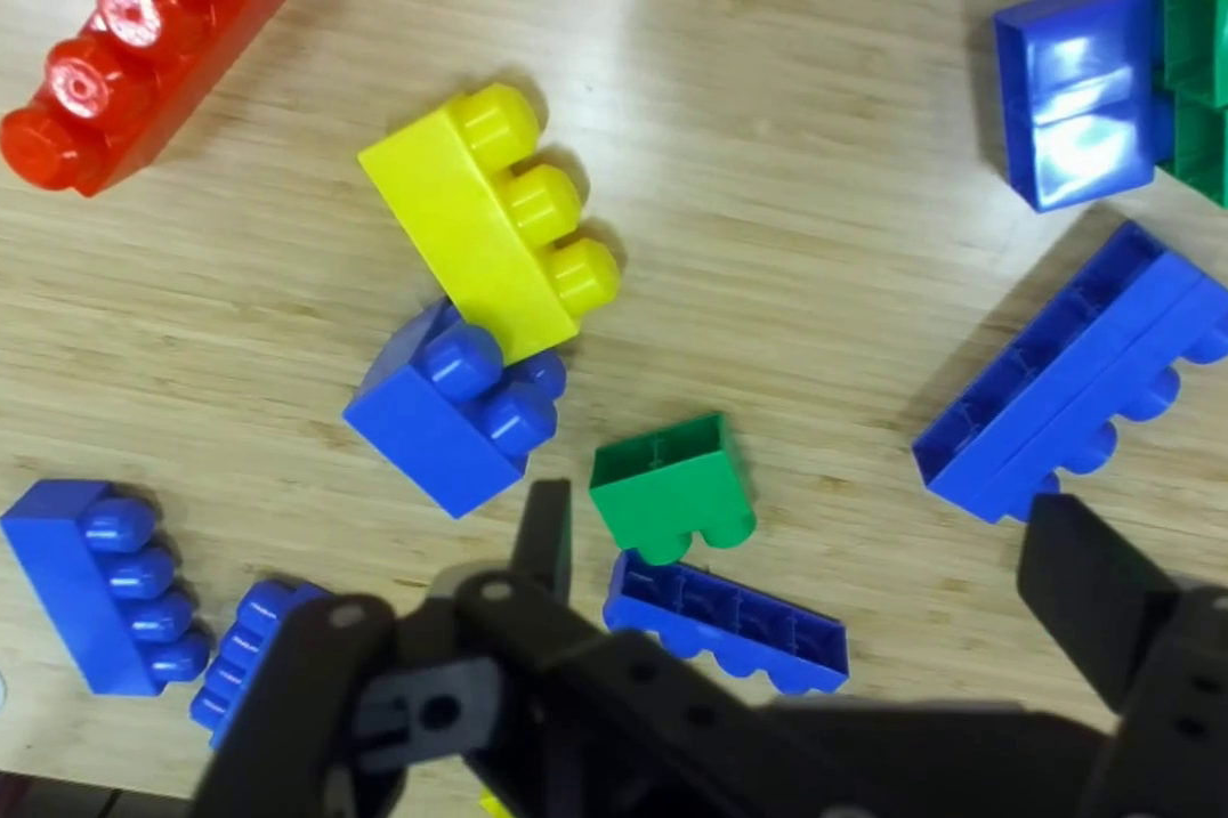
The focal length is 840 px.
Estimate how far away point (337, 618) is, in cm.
10.4
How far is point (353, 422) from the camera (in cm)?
31.0
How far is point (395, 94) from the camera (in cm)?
30.6
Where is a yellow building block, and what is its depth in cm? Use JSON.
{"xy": [483, 215], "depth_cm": 29.6}
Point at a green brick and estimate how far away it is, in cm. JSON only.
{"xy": [670, 477], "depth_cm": 35.2}
